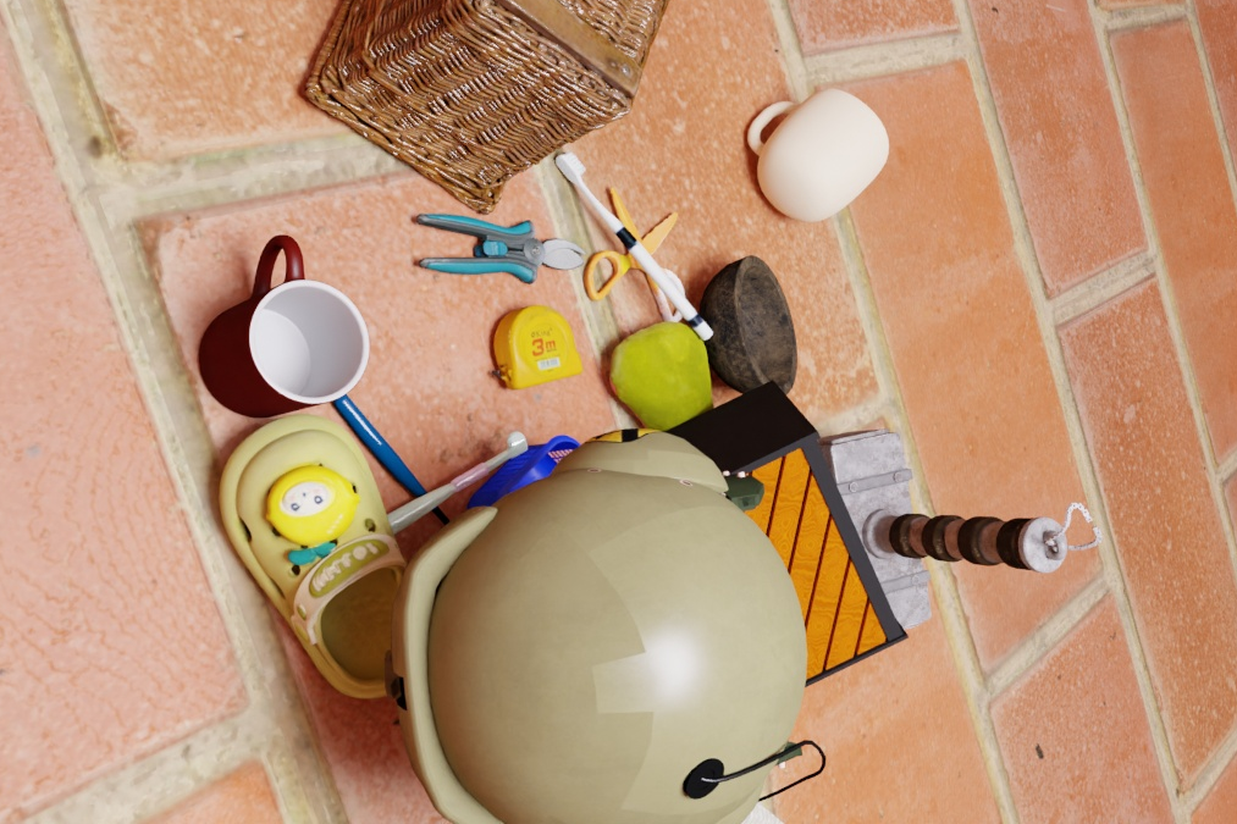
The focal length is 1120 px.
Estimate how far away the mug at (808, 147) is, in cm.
102.2
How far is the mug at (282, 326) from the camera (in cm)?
67.8
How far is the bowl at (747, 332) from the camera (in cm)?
95.2
